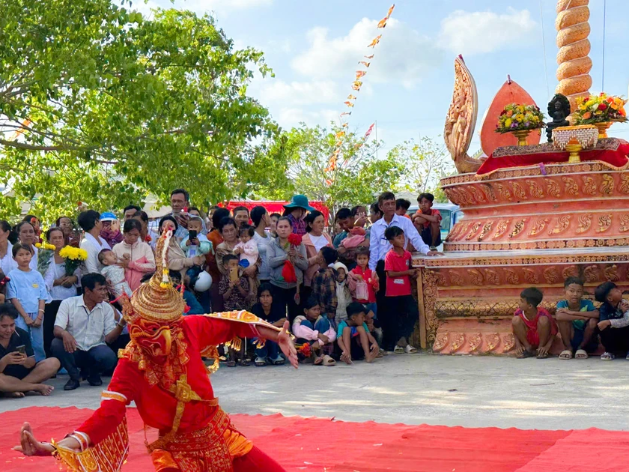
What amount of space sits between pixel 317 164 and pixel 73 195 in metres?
16.3

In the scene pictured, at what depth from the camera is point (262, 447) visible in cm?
569

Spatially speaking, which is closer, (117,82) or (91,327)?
(91,327)

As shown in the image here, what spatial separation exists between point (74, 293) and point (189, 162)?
582 cm

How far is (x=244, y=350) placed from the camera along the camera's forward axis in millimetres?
9442

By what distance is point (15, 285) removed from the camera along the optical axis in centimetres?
835

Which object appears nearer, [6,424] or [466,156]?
[6,424]

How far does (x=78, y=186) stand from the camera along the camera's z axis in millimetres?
17499

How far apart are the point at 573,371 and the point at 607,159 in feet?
10.2

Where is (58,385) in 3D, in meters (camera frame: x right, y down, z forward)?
(-2.38, 1.39, 8.52)

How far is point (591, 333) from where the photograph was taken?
8.57m

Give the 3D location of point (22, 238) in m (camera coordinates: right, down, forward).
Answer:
(-2.74, 0.02, 8.60)

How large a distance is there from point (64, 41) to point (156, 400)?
10.1 meters

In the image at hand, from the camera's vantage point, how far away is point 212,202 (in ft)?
49.0

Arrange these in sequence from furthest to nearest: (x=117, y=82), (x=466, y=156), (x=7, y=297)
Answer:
(x=117, y=82), (x=466, y=156), (x=7, y=297)

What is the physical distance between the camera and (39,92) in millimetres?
13190

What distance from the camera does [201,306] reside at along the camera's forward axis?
904cm

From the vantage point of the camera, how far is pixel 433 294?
973cm

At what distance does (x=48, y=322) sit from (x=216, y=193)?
6.34 m

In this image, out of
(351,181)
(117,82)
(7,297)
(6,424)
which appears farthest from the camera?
(351,181)

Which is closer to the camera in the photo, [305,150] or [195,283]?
[195,283]

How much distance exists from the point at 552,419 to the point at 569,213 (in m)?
4.34

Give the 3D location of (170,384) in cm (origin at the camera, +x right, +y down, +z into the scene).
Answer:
(-62, 64, 394)
